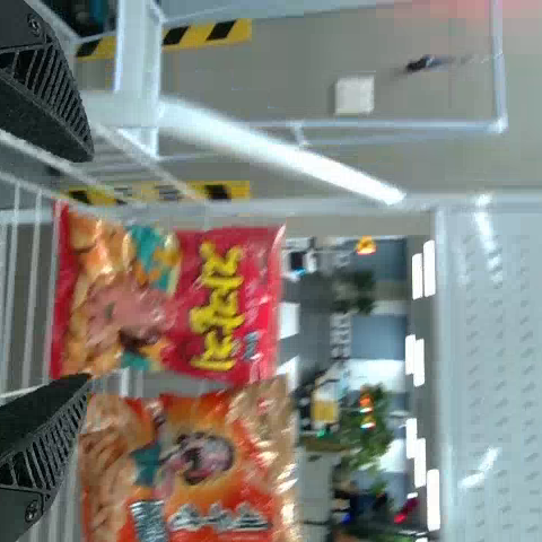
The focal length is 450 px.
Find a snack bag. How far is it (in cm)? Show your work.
Location: (153, 299)
Opposite edges: (57, 290), (278, 299)
Size in the image = sqrt((278 - 57)^2 + (299 - 290)^2) = 221 px
Actual size: about 21.1 cm
Distance = focal length * actual size / size in the image = 450 * 21.1 / 221 = 43.0 cm
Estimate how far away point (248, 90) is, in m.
1.596
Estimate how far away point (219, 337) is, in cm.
41.7
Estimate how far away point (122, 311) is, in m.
0.390
